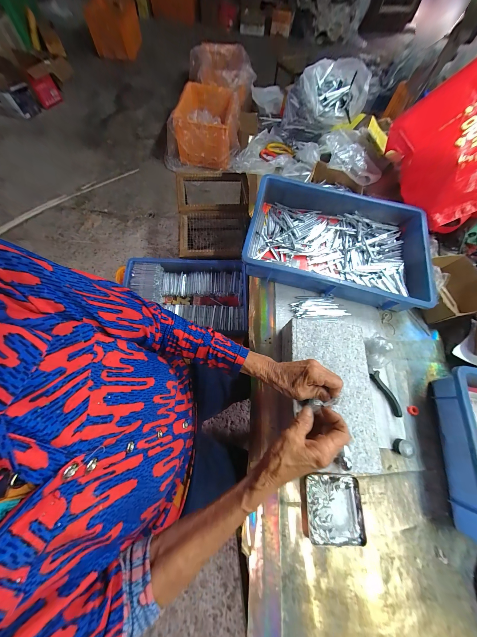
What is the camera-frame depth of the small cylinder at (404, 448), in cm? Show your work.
Edge pixels: (392, 443), (414, 454)
True span parallel to the image plane: about 4.8 cm
Span in the image = sqrt((414 - 392)^2 + (454 - 443)^2) = 25 px
Focal length: about 210 px
Depth = focal length * true span / span in the image = 210 * 4.8 / 25 = 40.3 cm
